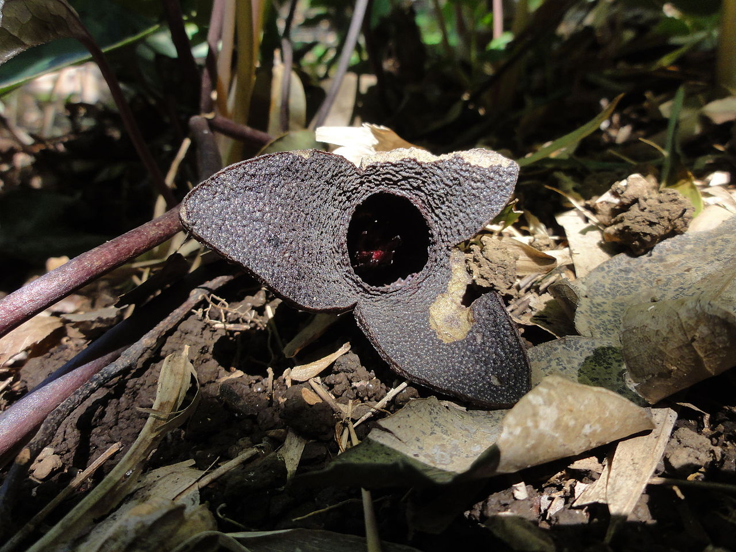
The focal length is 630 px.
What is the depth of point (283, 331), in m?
0.096
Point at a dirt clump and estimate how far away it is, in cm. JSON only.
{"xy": [651, 221], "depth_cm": 9.2}
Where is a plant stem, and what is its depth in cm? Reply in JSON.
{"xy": [126, 116], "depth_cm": 10.2}
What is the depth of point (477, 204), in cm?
8.9
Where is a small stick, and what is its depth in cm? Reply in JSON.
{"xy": [382, 402], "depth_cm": 8.3}
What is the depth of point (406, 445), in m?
0.071
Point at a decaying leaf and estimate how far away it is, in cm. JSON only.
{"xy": [488, 435], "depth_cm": 7.4}
